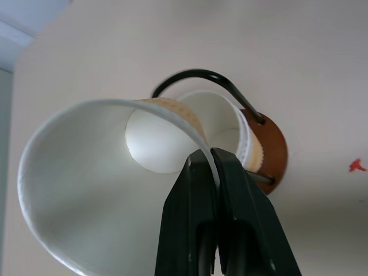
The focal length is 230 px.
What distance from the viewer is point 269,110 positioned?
0.25m

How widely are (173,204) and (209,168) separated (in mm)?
17

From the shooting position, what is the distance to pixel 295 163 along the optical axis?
228 mm

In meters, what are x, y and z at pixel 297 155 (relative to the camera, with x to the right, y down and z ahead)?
(0.115, 0.017, 0.228)

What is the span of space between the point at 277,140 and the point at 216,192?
187mm

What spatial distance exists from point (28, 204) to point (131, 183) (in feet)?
0.22

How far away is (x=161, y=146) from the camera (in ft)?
0.47

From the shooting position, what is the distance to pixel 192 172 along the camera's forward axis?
71 mm

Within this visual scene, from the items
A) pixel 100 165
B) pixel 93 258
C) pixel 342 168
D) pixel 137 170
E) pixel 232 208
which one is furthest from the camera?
pixel 342 168

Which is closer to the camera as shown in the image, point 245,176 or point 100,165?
point 245,176

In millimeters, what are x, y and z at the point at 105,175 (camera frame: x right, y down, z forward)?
(-42, 20, 122)

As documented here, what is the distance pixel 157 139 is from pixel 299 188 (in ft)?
0.53

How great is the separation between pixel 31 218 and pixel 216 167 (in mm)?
63

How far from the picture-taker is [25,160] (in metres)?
0.07

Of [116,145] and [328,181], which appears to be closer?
[116,145]

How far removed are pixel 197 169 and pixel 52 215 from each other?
5.4 centimetres

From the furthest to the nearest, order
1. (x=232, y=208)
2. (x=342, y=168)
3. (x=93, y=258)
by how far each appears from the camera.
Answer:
(x=342, y=168) > (x=93, y=258) > (x=232, y=208)

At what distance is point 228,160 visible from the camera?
0.242 feet

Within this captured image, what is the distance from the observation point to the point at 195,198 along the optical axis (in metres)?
0.06

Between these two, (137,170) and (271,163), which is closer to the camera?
(137,170)

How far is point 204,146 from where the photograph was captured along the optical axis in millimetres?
76

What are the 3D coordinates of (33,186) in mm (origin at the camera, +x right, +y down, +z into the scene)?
(-50, 16, 74)

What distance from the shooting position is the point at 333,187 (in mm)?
208
